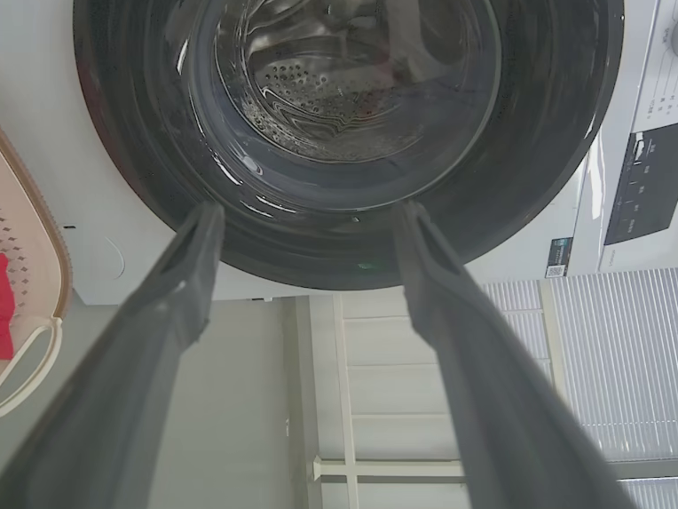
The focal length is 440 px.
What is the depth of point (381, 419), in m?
1.764
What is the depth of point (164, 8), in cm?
39.9
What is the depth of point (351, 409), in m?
1.832
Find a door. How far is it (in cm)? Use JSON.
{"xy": [121, 59], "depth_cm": 41.6}
